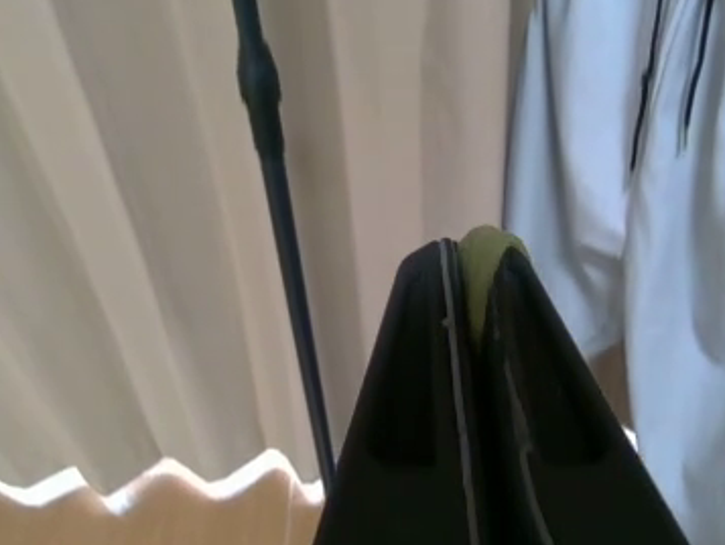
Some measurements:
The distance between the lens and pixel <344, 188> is 0.865m.
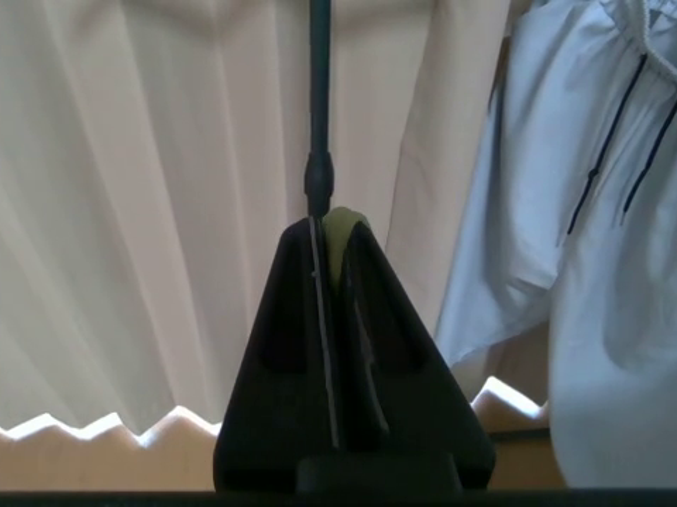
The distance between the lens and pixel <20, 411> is 1.019m.
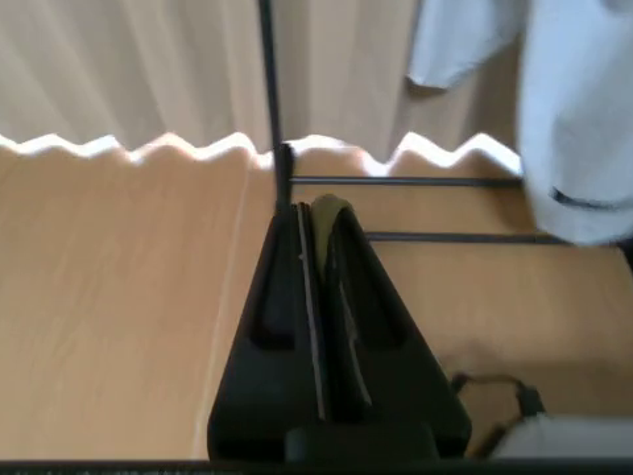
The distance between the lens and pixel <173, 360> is 0.798m.
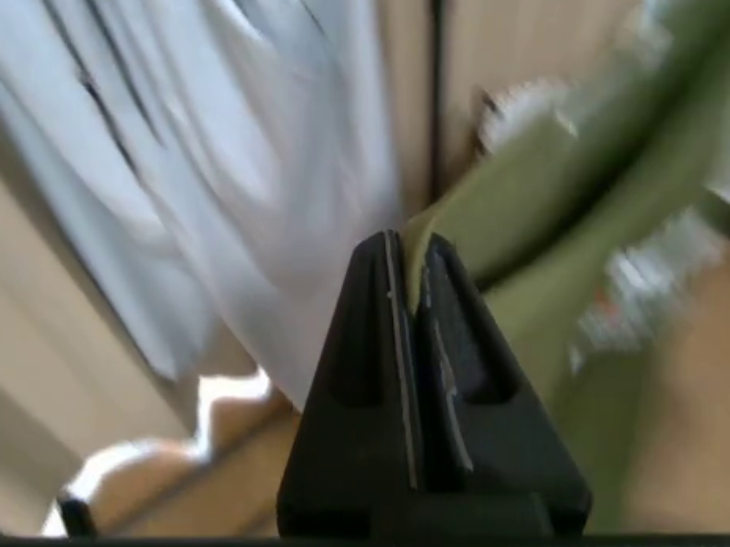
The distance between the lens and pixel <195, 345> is 0.831m.
